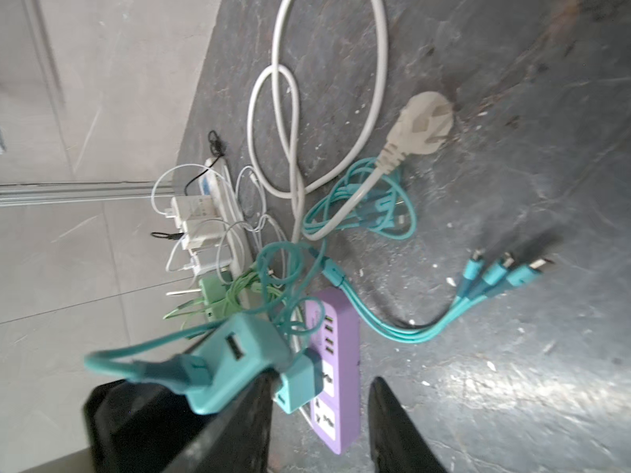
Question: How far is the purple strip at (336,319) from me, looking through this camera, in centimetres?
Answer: Depth: 25.0cm.

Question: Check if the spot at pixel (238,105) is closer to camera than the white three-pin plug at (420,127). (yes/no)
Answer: no

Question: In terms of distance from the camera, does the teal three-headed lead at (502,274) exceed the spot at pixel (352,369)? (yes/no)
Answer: no

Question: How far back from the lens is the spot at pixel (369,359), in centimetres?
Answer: I'd estimate 26.8cm.

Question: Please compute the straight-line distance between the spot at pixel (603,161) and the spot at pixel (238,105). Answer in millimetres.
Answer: Around 408mm, point to point.

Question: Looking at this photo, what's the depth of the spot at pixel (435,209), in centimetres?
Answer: The camera is 18.9cm from the spot at pixel (435,209).

